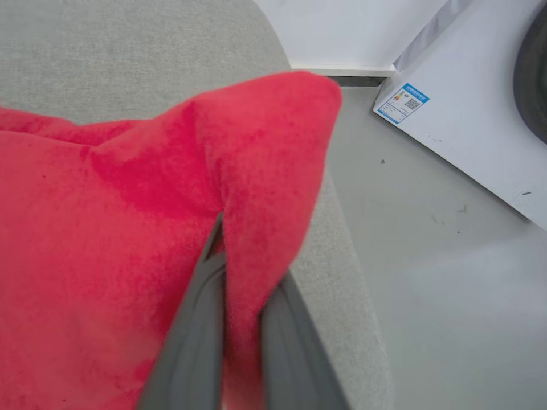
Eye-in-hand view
Along the camera's viewing axis, the pale floor at (443, 296) is 0.613 m out.
The spot at pixel (469, 345) appears at a camera distance of 0.587 m.
Between the spot at pixel (281, 24) and the white washing machine at (472, 143), the one closer to the camera is the spot at pixel (281, 24).
Taking the spot at pixel (472, 39) as the reference, the spot at pixel (464, 254) is farther away by 0.143 m.
The range from the camera to the spot at pixel (161, 217) is 0.143 m.
